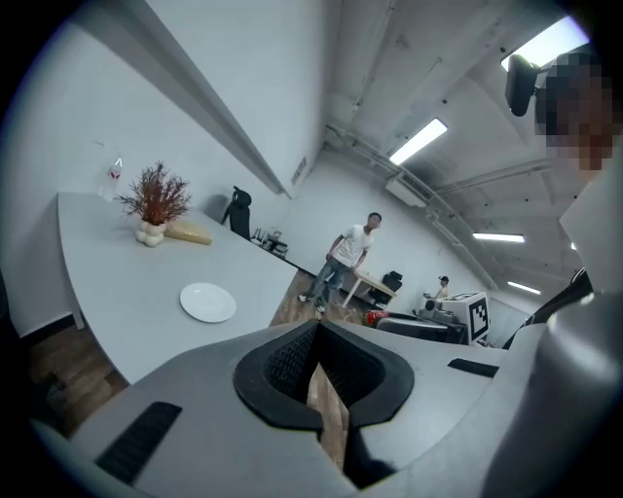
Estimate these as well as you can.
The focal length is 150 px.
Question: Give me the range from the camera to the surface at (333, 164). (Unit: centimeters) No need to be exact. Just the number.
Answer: 338

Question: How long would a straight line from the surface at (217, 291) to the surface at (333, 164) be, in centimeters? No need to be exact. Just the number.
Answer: 380

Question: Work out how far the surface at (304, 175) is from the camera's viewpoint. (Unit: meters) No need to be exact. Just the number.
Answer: 3.16

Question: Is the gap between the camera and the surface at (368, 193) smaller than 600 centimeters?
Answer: yes

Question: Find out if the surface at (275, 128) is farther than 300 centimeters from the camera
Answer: no

